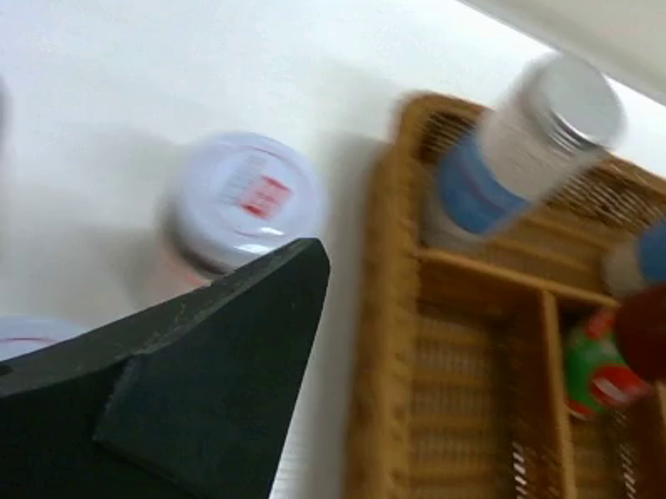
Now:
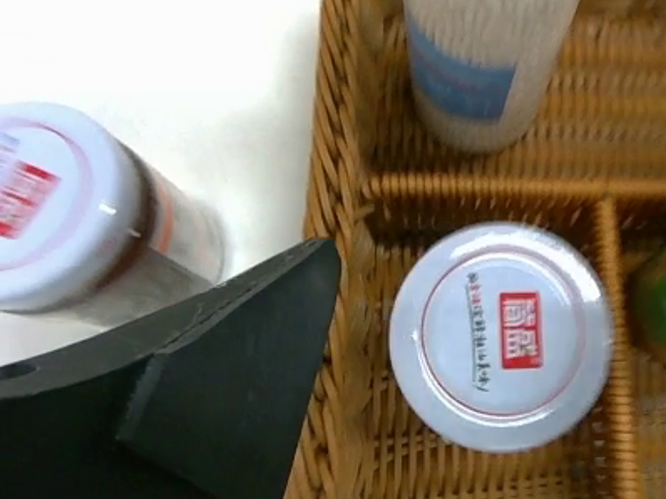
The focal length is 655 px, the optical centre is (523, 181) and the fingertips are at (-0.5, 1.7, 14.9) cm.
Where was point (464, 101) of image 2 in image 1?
[475, 216]
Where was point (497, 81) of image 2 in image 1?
[511, 206]
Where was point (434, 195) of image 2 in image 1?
[456, 266]
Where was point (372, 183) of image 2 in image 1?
[423, 250]
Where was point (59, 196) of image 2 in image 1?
[293, 204]
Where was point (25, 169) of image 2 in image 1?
[267, 181]
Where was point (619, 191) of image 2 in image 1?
[555, 289]
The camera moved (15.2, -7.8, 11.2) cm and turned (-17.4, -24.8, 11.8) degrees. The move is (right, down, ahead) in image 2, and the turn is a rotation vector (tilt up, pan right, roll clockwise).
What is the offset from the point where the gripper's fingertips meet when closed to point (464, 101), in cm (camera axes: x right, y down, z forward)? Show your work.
Same point in image 1: (475, 216)
Lens distortion: small
With the camera's turn undone = (475, 216) rotated by (17.4, 24.8, -11.8) degrees = (759, -15)
Disparity in x = 759 - 464 = 295 px
Pixels from centre = 759 - 523 = 236 px
Depth = (focal length × move right - pixels from centre × move ahead) / disparity = (655 × 15.2 - 236 × 11.2) / 295 = (9956 - 2643.2) / 295 = 7312.8 / 295 = 24.8 cm
Right of the camera = (x - centre x) × depth / focal length = (464 - 523) × 24.8 / 655 = -2.2 cm
Down from the camera = (y - centre y) × depth / focal length = (101 - 181) × 24.8 / 655 = -3.0 cm
From the fingertips = (right, down, depth) - fingertips = (-2.2, -3.0, 24.8) - (-0.5, 1.7, 14.9) = (-1.7, -4.7, 9.9) cm
Would closing now pinch that exact spot? no
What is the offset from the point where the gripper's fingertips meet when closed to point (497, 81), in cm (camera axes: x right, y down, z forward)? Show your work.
Same point in image 1: (511, 206)
Lens distortion: small
With the camera's turn undone = (511, 206) rotated by (17.4, 24.8, -11.8) degrees = (800, -37)
Disparity in x = 800 - 497 = 303 px
Pixels from centre = 800 - 523 = 277 px
Depth = (focal length × move right - pixels from centre × move ahead) / disparity = (655 × 15.2 - 277 × 11.2) / 303 = (9956 - 3102.4) / 303 = 6853.6 / 303 = 22.6 cm
Right of the camera = (x - centre x) × depth / focal length = (497 - 523) × 22.6 / 655 = -0.9 cm
Down from the camera = (y - centre y) × depth / focal length = (81 - 181) × 22.6 / 655 = -3.5 cm
From the fingertips = (right, down, depth) - fingertips = (-0.9, -3.5, 22.6) - (-0.5, 1.7, 14.9) = (-0.4, -5.2, 7.7) cm
Would closing now pinch that exact spot? no
